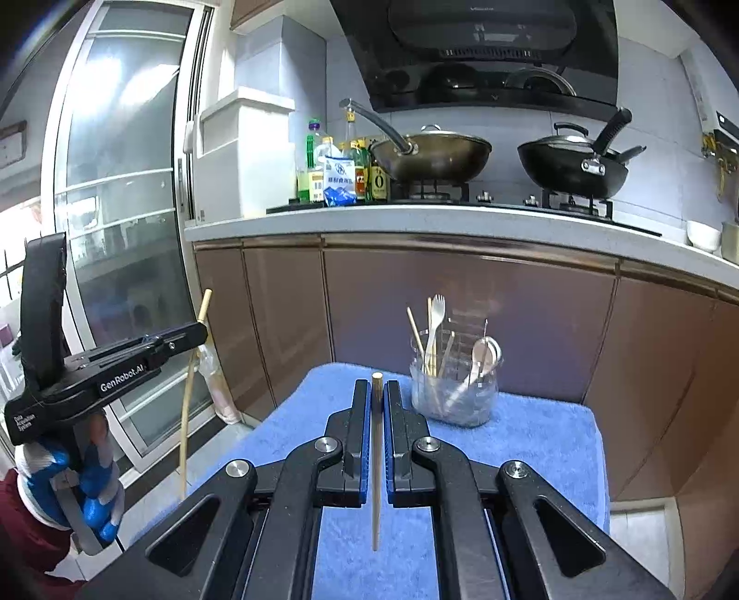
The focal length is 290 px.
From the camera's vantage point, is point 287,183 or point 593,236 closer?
point 593,236

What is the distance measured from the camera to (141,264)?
761 mm

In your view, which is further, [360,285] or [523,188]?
[523,188]

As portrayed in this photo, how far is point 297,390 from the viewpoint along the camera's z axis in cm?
55.5

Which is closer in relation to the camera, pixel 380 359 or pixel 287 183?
pixel 380 359

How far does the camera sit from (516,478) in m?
0.061

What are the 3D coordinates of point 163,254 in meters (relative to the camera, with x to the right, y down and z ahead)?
(-0.802, -0.229, 0.837)

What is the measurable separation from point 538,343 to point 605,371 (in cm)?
16.6

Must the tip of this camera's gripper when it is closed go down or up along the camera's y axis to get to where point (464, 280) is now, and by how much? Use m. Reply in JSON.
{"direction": "up", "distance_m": 0.094}

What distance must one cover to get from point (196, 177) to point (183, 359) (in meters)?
0.739

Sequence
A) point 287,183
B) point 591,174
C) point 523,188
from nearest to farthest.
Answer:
point 591,174 → point 287,183 → point 523,188

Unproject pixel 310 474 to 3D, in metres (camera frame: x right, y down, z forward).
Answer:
(-0.017, 0.042, 0.065)

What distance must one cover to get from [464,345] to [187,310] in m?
1.049

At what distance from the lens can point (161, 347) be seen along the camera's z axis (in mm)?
132

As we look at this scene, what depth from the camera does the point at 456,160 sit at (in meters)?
0.591

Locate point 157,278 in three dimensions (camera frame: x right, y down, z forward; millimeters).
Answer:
(-826, -137, 834)

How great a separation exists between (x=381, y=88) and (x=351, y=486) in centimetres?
109.3

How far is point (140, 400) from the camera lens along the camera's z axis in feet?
2.538

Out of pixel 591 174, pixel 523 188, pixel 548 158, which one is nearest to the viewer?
pixel 591 174

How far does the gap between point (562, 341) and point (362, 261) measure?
0.404 meters

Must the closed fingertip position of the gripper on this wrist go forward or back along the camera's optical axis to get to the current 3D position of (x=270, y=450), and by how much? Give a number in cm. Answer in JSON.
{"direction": "forward", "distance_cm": 27.6}

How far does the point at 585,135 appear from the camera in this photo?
489mm

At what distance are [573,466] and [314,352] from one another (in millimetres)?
607

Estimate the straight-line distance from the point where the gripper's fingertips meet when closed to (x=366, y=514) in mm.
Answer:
279

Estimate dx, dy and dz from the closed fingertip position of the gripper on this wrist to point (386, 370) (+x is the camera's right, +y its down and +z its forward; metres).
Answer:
(0.022, 0.086, 0.485)

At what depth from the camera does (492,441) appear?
0.400m

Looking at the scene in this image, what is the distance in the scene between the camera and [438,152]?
569mm
